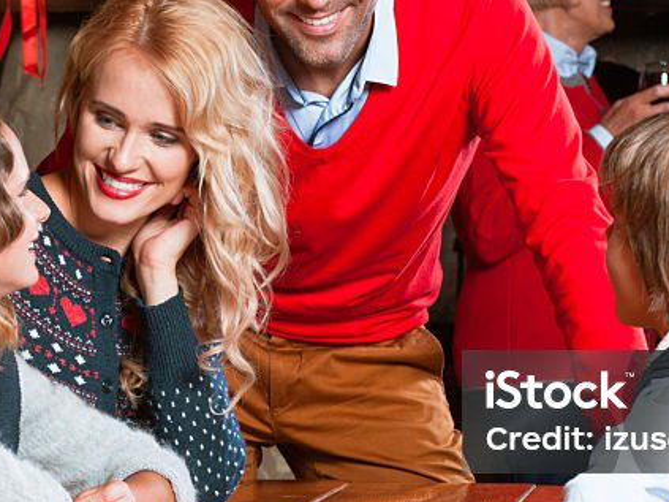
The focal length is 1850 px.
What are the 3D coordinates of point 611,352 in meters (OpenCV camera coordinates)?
(0.35, 0.13, 2.35)

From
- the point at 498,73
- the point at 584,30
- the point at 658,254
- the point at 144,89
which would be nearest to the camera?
the point at 658,254

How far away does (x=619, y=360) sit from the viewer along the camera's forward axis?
7.70 feet

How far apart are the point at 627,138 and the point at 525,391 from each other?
197 centimetres

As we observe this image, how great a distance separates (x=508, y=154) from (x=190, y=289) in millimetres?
546

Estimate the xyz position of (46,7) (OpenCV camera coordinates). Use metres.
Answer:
(-0.61, -0.52, 3.89)

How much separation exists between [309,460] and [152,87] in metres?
0.83

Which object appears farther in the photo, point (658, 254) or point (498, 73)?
point (498, 73)

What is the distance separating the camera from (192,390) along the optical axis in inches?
83.7

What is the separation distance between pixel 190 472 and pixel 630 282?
20.7 inches

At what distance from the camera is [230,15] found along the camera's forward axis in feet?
7.49

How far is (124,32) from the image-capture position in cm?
221

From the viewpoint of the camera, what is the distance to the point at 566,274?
241 centimetres

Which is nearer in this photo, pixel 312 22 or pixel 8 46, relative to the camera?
pixel 312 22

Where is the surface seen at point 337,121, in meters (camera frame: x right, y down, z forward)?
(0.00, -0.18, 2.58)

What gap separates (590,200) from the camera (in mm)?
2456

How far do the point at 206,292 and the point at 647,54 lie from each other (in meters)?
2.31

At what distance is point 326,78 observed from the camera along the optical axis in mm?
2563

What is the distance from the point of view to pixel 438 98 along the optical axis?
102 inches

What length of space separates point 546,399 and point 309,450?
3.50ft

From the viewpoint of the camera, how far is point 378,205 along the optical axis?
8.67 feet

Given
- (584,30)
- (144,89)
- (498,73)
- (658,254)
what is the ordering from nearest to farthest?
1. (658,254)
2. (144,89)
3. (498,73)
4. (584,30)
